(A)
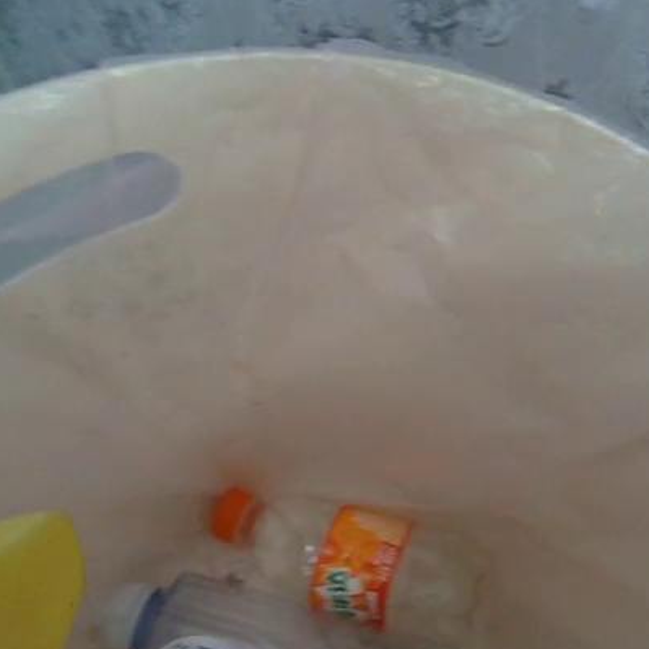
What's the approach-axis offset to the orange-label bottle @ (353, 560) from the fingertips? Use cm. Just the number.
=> 17.4
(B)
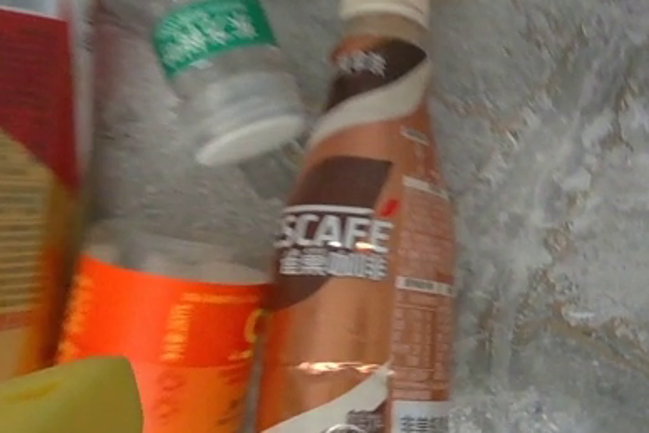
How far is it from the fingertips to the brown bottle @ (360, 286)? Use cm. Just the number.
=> 9.3
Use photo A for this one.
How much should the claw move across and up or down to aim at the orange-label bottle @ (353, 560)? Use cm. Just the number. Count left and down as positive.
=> 1.8, 19.7
